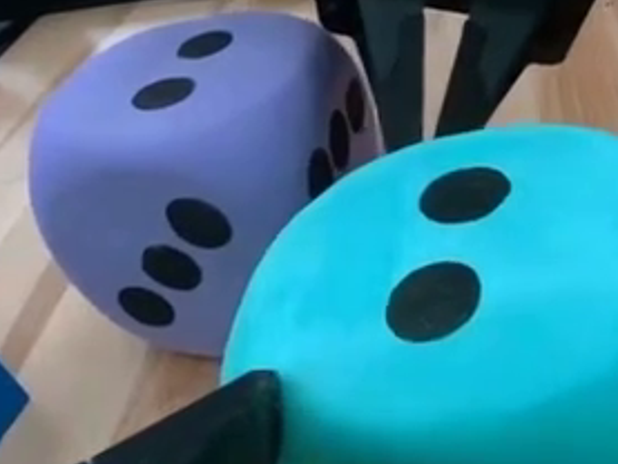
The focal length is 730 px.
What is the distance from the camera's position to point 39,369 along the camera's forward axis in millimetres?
251

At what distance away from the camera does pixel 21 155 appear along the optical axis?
1.227ft

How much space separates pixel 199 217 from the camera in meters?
0.187

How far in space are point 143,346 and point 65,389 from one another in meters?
0.026

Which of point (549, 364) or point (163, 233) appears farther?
point (163, 233)

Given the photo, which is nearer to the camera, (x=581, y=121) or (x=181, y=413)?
(x=181, y=413)

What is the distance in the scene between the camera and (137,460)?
0.256 feet

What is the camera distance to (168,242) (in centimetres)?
19.6

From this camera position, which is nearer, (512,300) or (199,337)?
(512,300)

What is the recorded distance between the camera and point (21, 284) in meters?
0.291

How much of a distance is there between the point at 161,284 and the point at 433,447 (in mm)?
126

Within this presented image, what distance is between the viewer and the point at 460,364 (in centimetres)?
9.7

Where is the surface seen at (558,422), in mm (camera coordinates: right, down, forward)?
(32, 24, 88)

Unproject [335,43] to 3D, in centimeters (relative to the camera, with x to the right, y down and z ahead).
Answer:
(0.8, -5.2, 20.7)

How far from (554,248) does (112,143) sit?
120 mm

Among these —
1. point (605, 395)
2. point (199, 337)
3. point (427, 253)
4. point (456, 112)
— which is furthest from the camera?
point (199, 337)

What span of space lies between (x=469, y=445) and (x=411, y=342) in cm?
1.7

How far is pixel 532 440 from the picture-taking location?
0.293 feet

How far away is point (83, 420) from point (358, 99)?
125 mm

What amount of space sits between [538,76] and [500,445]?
0.836ft

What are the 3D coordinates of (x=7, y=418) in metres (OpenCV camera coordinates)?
(-0.089, 0.057, 0.233)

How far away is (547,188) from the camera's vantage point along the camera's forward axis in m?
0.113

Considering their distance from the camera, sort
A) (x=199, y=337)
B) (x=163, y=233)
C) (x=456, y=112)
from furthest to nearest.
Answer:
(x=199, y=337) → (x=163, y=233) → (x=456, y=112)
